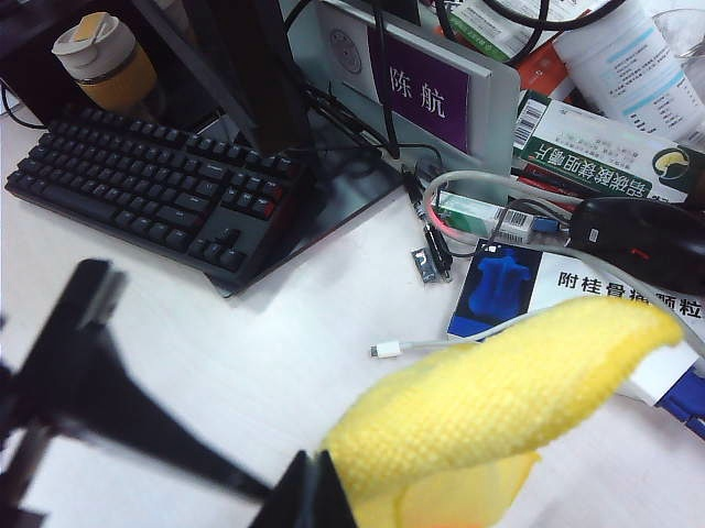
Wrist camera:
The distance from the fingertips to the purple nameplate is 15 inches.
